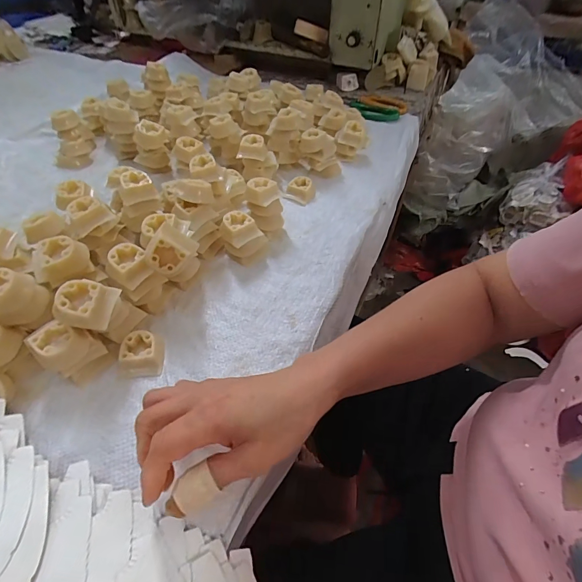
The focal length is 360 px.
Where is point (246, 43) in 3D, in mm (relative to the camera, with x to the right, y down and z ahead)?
(-104, -576, 830)

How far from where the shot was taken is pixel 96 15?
115.7 cm

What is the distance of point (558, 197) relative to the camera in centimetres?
111.9

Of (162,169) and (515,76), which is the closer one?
(162,169)

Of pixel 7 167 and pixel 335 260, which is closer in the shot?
pixel 335 260

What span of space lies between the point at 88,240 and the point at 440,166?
1144mm

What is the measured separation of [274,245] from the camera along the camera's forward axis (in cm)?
43.8

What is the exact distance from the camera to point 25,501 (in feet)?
0.768

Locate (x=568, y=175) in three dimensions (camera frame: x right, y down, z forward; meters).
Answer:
(0.862, -0.360, 1.105)

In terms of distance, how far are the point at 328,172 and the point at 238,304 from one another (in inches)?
10.67

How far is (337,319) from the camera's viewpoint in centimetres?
40.1

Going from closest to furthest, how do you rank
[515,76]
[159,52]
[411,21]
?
1. [411,21]
2. [159,52]
3. [515,76]

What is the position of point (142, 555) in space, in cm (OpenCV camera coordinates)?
(-9.4, 16.8, 22.5)

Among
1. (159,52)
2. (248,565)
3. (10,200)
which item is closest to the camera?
(248,565)

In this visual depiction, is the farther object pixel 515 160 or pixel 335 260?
pixel 515 160

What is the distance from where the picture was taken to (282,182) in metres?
0.534

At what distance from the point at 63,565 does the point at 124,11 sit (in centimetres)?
114.0

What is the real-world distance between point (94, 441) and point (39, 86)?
2.603 ft

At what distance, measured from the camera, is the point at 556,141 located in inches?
55.13

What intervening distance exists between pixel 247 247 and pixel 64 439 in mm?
242

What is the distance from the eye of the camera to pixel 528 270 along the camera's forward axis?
264 millimetres

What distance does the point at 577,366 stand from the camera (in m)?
0.230

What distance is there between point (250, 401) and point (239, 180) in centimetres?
35.0
